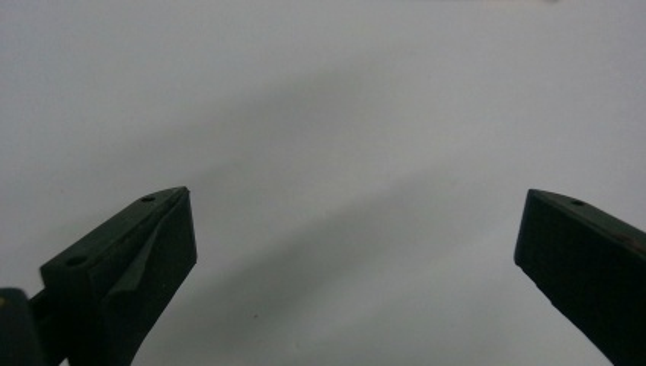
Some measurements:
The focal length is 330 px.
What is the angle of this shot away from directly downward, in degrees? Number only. 15
